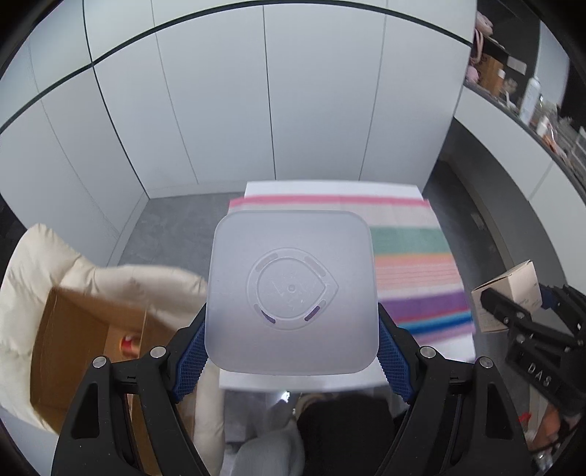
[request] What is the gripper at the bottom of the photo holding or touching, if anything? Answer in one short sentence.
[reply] It is holding a square, frosted plastic object with rounded corners.
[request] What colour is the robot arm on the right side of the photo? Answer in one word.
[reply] Black
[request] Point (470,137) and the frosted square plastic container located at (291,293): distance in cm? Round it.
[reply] I get 196 centimeters.
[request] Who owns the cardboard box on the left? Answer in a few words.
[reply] Can't tell from the photo.
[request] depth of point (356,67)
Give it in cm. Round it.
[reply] That's 67 centimeters.
